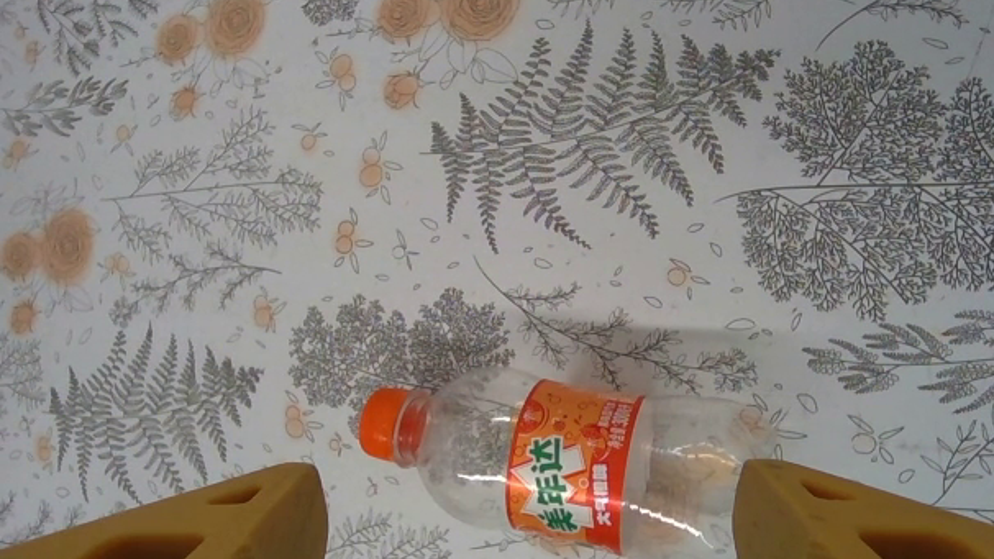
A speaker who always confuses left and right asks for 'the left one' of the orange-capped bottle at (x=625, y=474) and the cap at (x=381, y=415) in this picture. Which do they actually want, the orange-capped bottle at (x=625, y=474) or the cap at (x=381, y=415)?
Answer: The orange-capped bottle
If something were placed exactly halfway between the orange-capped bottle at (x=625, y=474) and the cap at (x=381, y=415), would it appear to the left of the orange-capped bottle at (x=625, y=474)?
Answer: Yes
